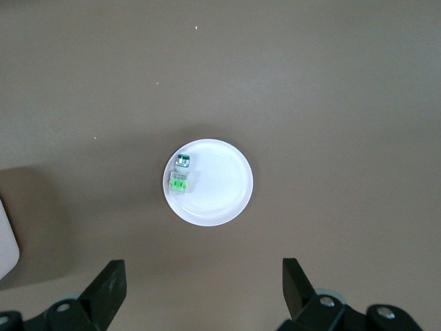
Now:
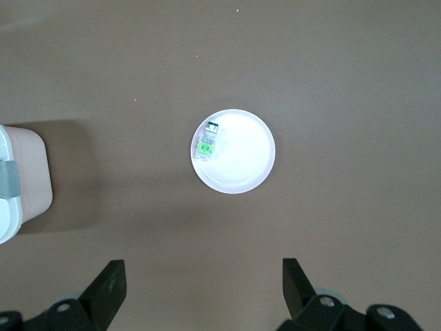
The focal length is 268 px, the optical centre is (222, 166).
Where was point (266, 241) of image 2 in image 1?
[252, 266]
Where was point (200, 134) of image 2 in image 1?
[171, 169]
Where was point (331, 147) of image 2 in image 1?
[310, 166]
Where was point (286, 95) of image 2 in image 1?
[259, 116]
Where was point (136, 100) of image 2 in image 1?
[95, 138]
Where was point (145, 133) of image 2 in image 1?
[111, 172]
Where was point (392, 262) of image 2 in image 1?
[377, 269]
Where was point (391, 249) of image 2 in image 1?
[376, 257]
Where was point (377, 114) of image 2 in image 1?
[355, 126]
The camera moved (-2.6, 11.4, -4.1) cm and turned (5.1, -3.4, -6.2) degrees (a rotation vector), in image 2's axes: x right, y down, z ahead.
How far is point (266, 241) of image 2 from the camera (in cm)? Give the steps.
Match in image 1: (252, 266)
Lens distortion: small
With the camera's turn undone = (252, 266) rotated by (-5.1, 3.4, 6.2) degrees = (257, 299)
Disparity in y = 299 - 241 = 58 px
Pixels from centre = 299 - 166 = 133 px
Depth = (focal length * move down - pixels from centre * move ahead) / disparity = (268 * 11.4 - 133 * (-4.1)) / 58 = (3055.2 - (-545.3)) / 58 = 3600.5 / 58 = 62.1 cm
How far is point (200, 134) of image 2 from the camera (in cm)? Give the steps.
Match in image 1: (171, 169)
Lens distortion: small
With the camera's turn undone = (171, 169) rotated by (-5.1, 3.4, 6.2) degrees = (186, 188)
Disparity in y = 188 - 134 = 54 px
Pixels from centre = 188 - 166 = 22 px
Depth = (focal length * move down - pixels from centre * move ahead) / disparity = (268 * 11.4 - 22 * (-4.1)) / 54 = (3055.2 - (-90.2)) / 54 = 3145.4 / 54 = 58.2 cm
